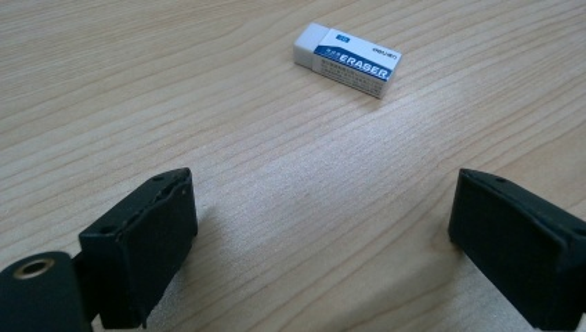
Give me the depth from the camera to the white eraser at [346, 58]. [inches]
5 in
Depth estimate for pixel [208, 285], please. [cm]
9 cm
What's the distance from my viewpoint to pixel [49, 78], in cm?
13 cm
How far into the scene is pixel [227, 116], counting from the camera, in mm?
122 mm
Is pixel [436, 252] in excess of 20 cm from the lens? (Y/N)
N
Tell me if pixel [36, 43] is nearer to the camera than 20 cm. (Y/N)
Y
